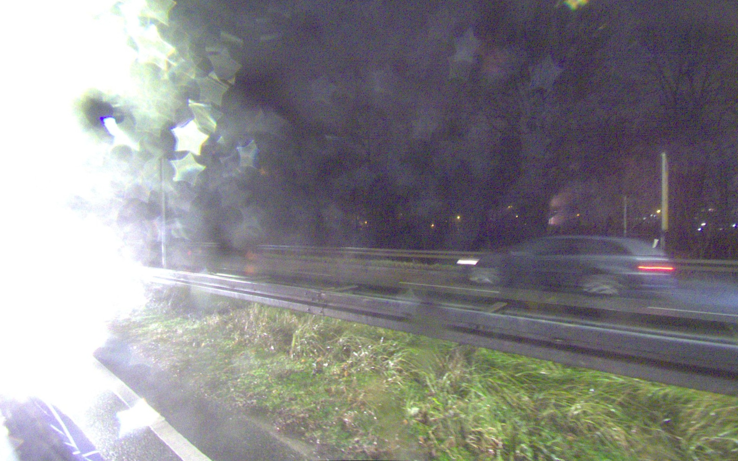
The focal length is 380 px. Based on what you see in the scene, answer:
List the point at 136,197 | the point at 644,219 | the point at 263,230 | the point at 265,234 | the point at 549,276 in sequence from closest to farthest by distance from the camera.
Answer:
the point at 549,276 → the point at 644,219 → the point at 265,234 → the point at 263,230 → the point at 136,197

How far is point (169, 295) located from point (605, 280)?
375 inches

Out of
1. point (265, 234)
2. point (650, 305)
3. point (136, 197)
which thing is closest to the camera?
point (650, 305)

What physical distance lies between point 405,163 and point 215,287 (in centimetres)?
3020

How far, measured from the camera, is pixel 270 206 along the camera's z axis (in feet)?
110

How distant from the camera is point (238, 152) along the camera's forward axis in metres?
61.9

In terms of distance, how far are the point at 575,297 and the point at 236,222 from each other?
3249 centimetres

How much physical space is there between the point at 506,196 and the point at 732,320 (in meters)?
24.5

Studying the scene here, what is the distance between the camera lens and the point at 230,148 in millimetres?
62350

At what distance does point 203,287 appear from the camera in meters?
6.20

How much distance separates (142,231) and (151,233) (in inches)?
52.7

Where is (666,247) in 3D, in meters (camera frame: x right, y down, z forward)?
(6.40, 0.34, 8.36)

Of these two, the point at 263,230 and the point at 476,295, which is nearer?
the point at 476,295

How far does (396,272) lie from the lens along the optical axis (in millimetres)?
16059

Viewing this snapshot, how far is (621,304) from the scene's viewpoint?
866 cm

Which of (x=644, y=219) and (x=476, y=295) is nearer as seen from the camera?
(x=476, y=295)

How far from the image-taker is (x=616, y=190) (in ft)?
48.2

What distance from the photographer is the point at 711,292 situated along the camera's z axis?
7888mm

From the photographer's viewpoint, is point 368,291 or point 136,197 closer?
point 368,291

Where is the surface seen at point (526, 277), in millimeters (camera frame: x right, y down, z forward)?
(4089, 1171, 10031)

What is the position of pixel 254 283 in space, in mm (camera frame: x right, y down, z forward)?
(-1815, 809, 6066)

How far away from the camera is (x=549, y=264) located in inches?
381

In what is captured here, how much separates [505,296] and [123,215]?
5375 centimetres
